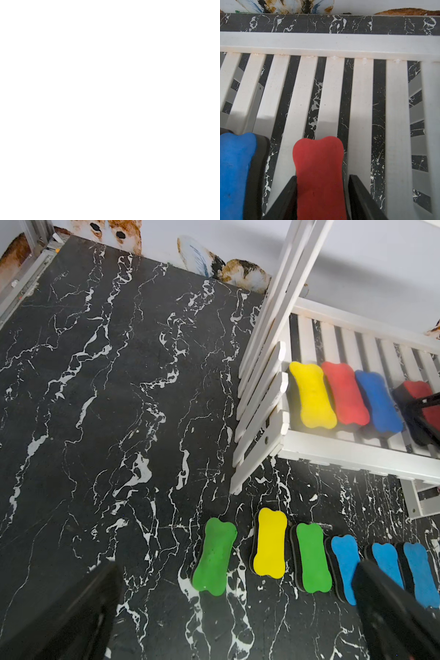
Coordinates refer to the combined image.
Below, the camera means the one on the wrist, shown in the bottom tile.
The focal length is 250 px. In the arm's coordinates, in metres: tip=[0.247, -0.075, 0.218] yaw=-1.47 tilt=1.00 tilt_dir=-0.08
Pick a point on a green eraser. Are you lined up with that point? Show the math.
Green eraser: pixel (213, 558)
Spot straight below the gripper: (188, 577)
Gap right in the image ~ 0.025 m
Gap up in the image ~ 0.019 m
Image right, in the arm's axes = (cos(yaw), sin(yaw)) = (cos(-1.47), sin(-1.47)) = (0.101, -0.995)
Image up, in the arm's axes = (-sin(yaw), cos(yaw)) = (0.995, 0.101)
Move = gap right * image right + gap up * image up = 0.025 * (0.101, -0.995) + 0.019 * (0.995, 0.101) = (0.021, -0.023) m
Target = tip + move = (0.247, -0.075) + (0.021, -0.023) = (0.268, -0.098) m
Distance to move = sqrt(0.021**2 + (-0.023)**2) = 0.031 m
Lined up (within 0.02 m)? 0.031 >= 0.02, so no
